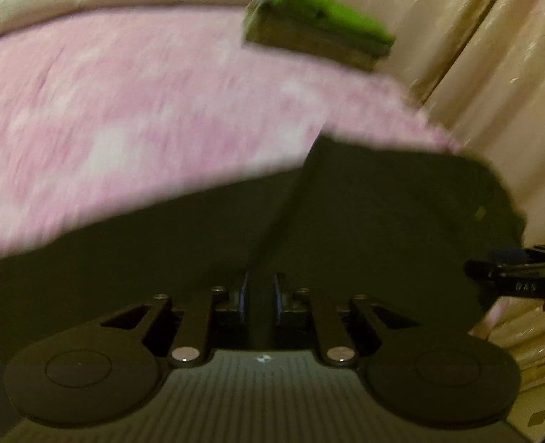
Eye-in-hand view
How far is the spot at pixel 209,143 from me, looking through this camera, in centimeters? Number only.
27.4
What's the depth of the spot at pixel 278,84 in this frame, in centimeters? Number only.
38.9
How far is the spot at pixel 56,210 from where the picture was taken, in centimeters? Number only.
17.5
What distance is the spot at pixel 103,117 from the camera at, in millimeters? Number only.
251
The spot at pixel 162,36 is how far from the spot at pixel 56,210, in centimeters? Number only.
43.9
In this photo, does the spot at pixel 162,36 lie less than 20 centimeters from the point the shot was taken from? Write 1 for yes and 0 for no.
0
